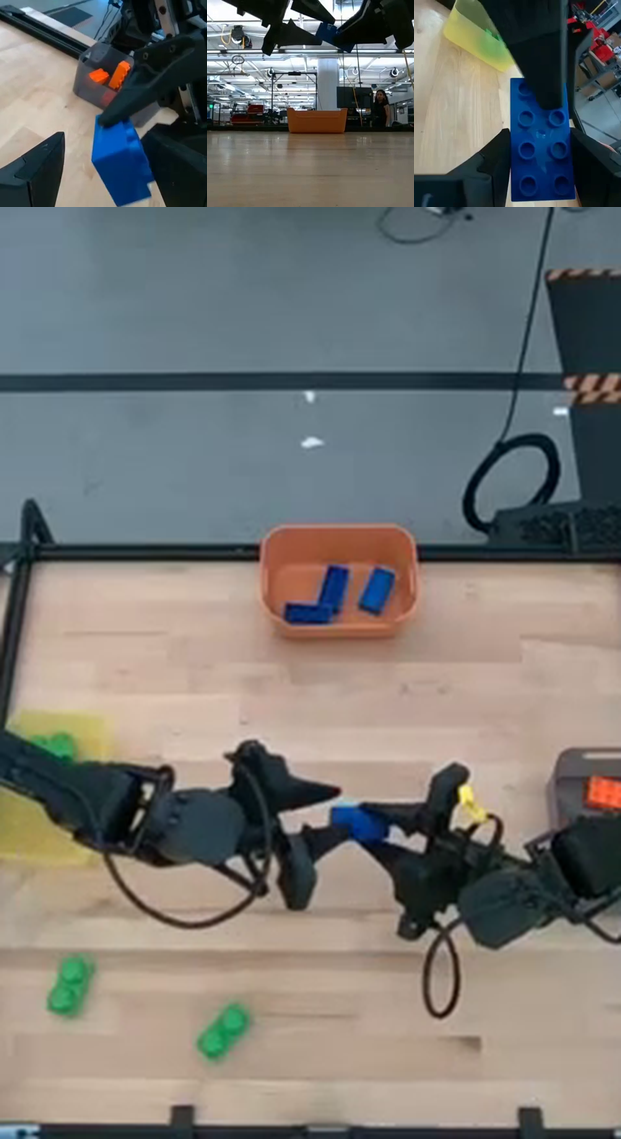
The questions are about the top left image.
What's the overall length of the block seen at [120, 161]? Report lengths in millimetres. 46 mm
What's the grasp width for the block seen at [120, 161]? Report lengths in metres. 0.026 m
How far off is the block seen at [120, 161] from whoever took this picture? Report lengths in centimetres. 9.7 cm
